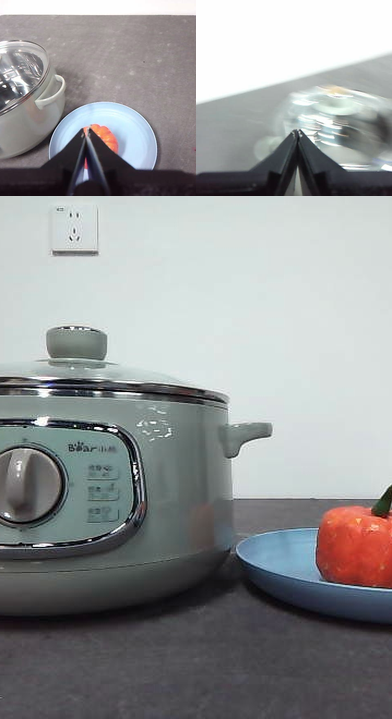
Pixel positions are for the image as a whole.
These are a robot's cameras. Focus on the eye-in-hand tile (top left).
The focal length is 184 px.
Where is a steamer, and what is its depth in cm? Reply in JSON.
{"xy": [30, 118], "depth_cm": 31.9}
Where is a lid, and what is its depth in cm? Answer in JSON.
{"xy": [1, 80], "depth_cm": 44.3}
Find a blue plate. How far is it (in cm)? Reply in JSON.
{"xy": [132, 130], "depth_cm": 37.5}
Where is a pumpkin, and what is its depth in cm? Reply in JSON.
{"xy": [104, 136], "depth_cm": 31.8}
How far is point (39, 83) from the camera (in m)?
0.32
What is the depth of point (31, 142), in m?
0.35
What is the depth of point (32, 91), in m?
0.31
